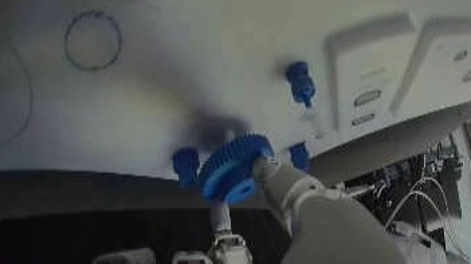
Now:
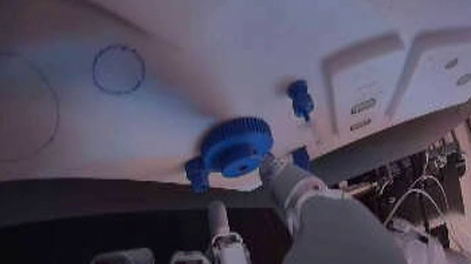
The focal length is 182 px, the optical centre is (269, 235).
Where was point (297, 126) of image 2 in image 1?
[296, 117]
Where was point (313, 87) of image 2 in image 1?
[314, 70]
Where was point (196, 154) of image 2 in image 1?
[185, 145]
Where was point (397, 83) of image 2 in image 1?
[404, 74]
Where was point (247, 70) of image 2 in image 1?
[240, 45]
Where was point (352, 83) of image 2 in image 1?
[357, 69]
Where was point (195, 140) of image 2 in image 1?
[183, 129]
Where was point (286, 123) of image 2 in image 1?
[284, 113]
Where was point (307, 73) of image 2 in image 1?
[309, 53]
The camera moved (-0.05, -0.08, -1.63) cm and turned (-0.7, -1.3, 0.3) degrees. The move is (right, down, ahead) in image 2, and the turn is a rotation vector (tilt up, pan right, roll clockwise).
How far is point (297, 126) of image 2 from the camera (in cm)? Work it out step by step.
In image 1: (296, 117)
Lens distortion: too large to triangulate
Estimated depth ≈ 16.2 cm
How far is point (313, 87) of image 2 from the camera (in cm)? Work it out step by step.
In image 1: (314, 70)
Lens distortion: too large to triangulate
Estimated depth ≈ 11.1 cm
